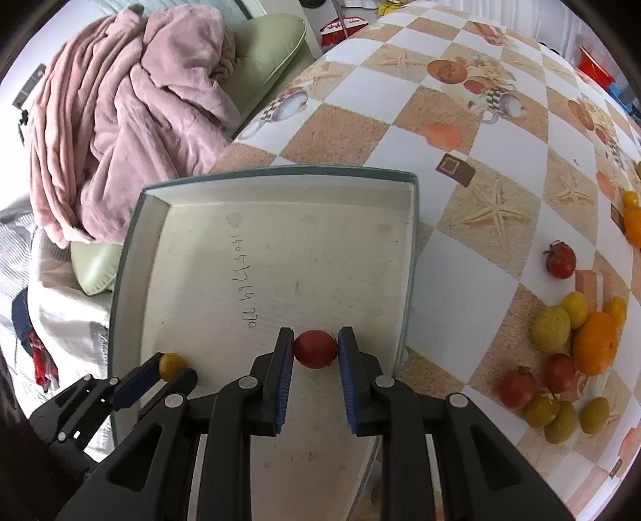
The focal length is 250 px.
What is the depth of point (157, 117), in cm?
31.9
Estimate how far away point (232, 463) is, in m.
0.045
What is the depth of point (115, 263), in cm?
45.1
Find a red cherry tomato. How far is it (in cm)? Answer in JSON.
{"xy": [315, 346], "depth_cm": 11.7}
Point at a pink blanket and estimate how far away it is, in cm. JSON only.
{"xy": [132, 109], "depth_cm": 28.0}
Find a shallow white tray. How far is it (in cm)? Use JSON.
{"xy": [228, 259], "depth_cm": 15.9}
